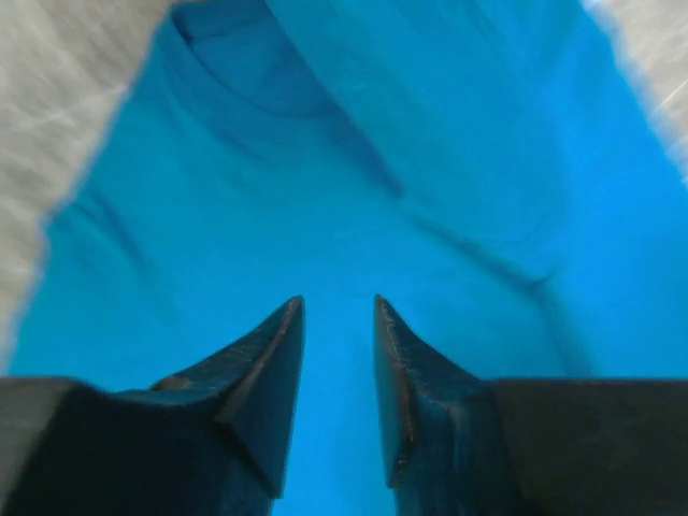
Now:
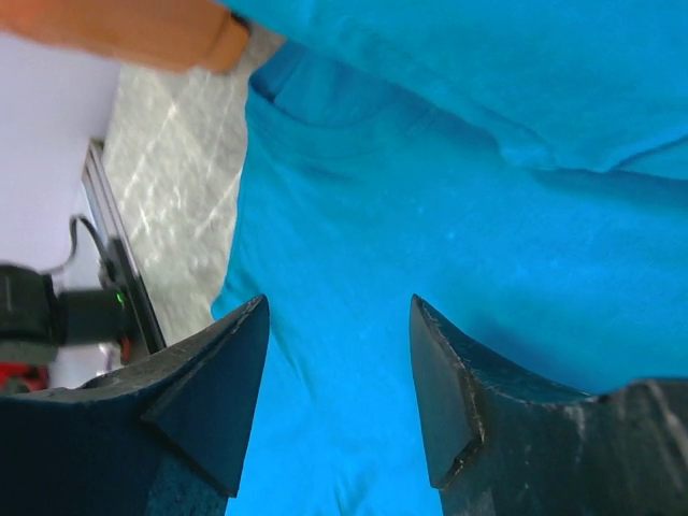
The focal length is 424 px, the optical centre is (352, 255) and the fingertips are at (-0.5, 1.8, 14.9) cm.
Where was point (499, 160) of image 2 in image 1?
[394, 201]
